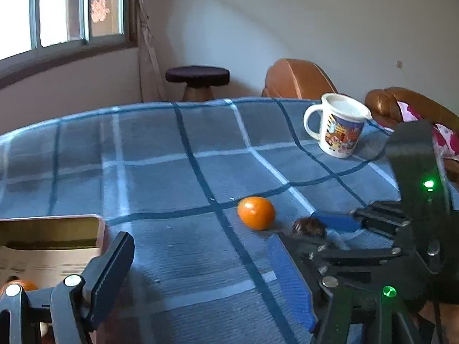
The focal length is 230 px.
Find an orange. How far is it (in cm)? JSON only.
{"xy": [255, 211], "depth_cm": 22.0}
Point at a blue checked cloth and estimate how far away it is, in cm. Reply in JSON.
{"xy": [206, 326], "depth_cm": 14.6}
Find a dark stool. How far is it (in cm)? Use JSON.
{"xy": [200, 78], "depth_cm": 191.5}
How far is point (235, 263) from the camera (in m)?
0.198
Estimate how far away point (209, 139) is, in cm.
36.2
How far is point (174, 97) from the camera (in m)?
2.404
